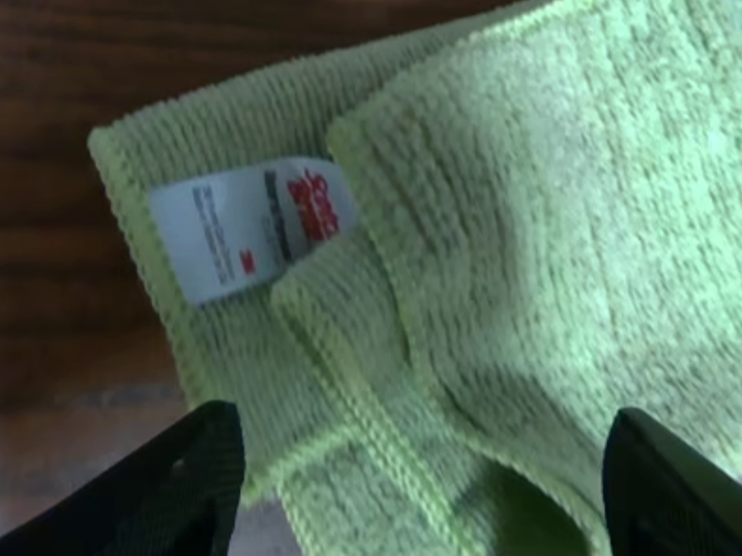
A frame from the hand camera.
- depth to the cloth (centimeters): 12.9
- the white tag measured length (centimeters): 3.2
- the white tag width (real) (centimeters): 1.9
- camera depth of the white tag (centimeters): 10.4
